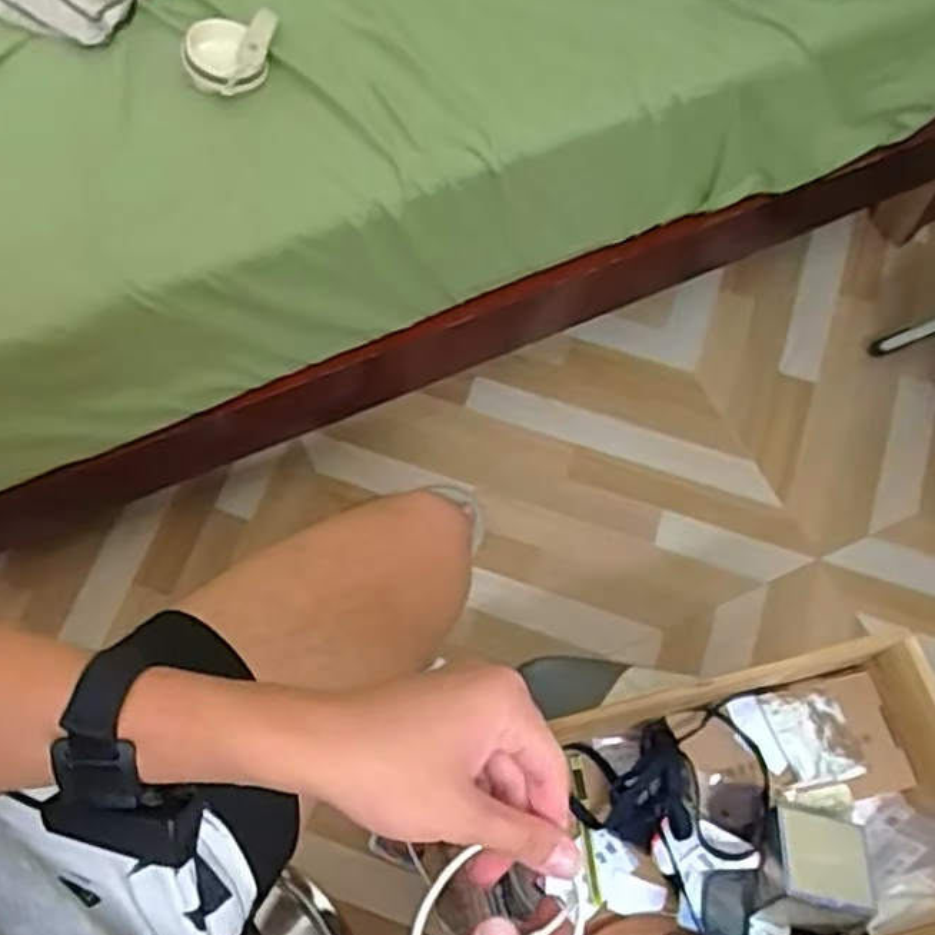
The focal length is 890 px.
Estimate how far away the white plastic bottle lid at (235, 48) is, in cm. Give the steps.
Endpoints: (181, 52), (270, 52)
True size ~ 9.4 cm
Size in the image = 270 - 181 = 89 px
Depth = focal length * true size / size in the image = 890 * 9.4 / 89 = 94.0 cm
